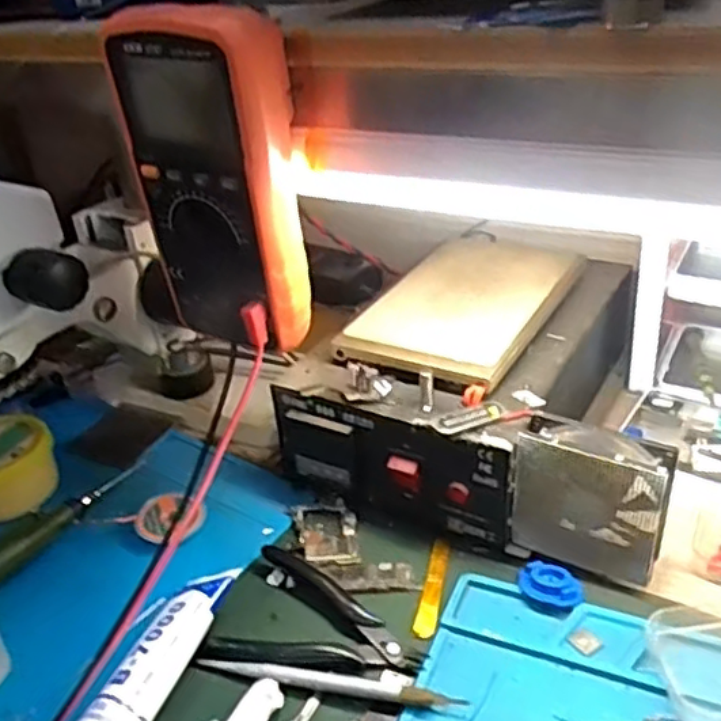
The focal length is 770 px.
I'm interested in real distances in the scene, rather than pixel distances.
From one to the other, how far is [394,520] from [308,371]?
11.3 centimetres

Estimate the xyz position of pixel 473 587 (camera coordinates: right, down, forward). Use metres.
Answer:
(0.065, 0.132, 0.449)

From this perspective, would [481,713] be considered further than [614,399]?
No

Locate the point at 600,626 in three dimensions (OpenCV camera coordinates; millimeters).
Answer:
(128, 142, 413)

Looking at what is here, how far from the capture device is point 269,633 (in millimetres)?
434

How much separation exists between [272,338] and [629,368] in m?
0.309

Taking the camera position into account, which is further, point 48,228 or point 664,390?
point 664,390

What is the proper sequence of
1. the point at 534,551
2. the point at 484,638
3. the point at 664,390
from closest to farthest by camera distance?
1. the point at 484,638
2. the point at 534,551
3. the point at 664,390

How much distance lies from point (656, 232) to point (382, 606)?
1.032ft

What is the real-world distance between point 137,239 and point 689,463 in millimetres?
402

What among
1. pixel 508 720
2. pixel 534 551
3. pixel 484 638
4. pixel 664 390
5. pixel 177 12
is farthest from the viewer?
pixel 664 390

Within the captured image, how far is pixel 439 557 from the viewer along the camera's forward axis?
1.562 ft

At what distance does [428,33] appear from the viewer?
1.124ft

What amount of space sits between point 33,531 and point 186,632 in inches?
6.00

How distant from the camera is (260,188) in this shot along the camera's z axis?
0.381 meters

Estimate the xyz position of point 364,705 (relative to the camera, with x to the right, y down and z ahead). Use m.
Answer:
(0.002, 0.176, 0.393)

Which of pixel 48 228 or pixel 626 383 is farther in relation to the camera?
pixel 626 383

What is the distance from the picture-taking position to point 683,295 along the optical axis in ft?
1.831

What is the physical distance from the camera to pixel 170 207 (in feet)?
1.353

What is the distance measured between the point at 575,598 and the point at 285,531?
185mm

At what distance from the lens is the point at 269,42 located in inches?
13.97

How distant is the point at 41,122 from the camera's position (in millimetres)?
997

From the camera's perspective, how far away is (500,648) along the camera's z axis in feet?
1.361
